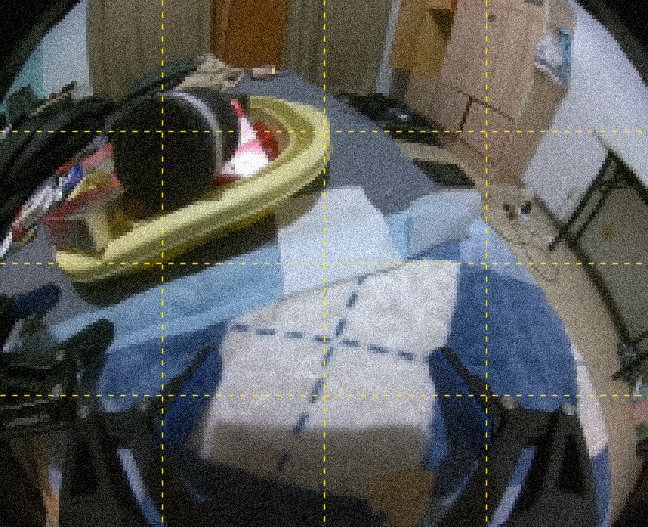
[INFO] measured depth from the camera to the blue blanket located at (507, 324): 12.2 cm.
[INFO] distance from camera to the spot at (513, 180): 134.7 cm.
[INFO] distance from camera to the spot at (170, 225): 11.6 cm.
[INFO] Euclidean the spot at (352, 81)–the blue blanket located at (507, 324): 166.1 cm.
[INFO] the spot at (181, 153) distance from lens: 10.8 cm.
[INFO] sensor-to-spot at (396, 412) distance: 9.6 cm.
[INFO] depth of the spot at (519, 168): 126.2 cm.
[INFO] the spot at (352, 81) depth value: 125.9 cm.
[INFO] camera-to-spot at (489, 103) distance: 107.3 cm.
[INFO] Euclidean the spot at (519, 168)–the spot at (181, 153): 192.3 cm.
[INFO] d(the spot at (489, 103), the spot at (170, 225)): 177.5 cm.
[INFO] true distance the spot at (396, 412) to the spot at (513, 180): 193.2 cm.
